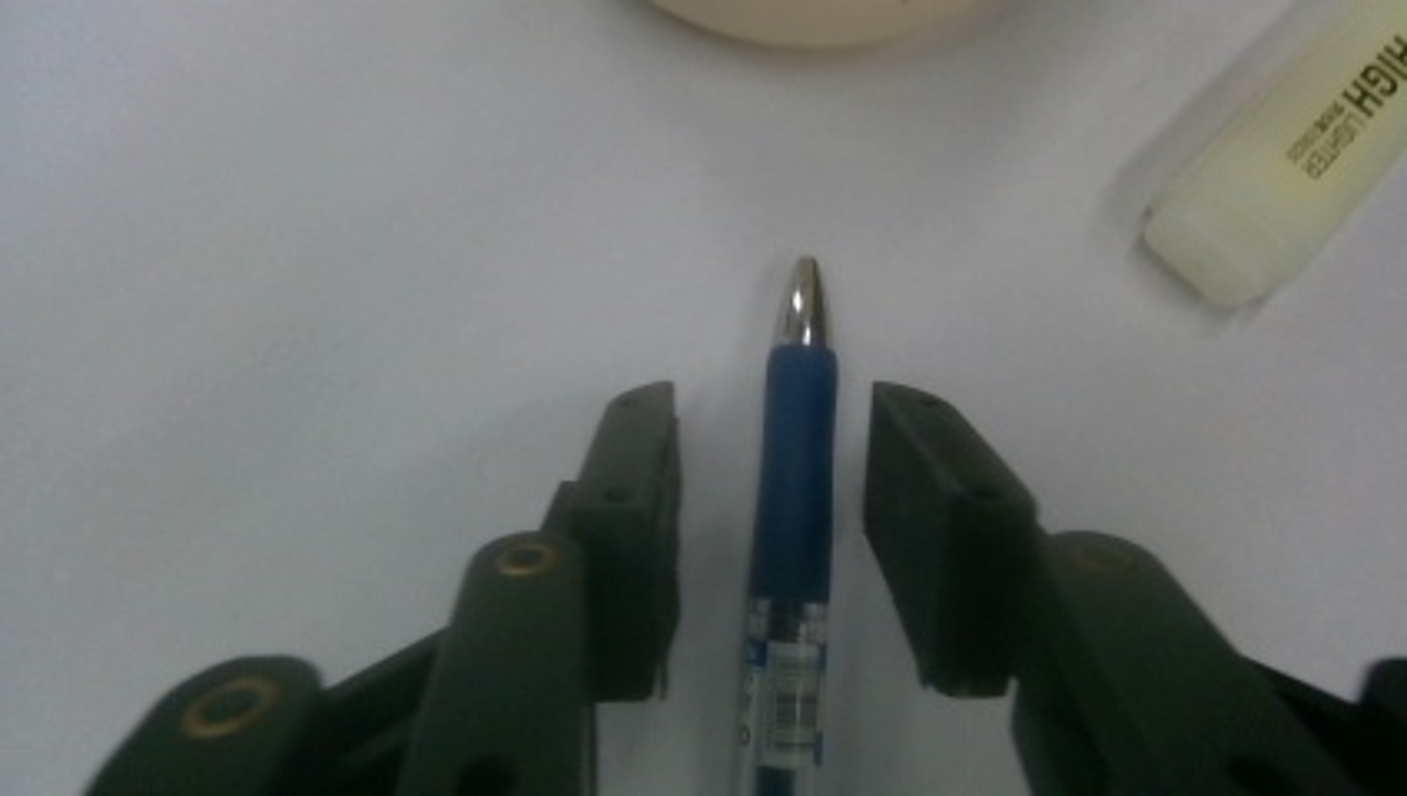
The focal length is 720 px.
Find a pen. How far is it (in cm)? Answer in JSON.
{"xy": [788, 585], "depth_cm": 10.3}
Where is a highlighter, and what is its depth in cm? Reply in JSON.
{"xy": [1249, 213], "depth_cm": 11.8}
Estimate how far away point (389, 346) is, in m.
0.118
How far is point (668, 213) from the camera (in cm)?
12.6
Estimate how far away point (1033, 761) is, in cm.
6.8
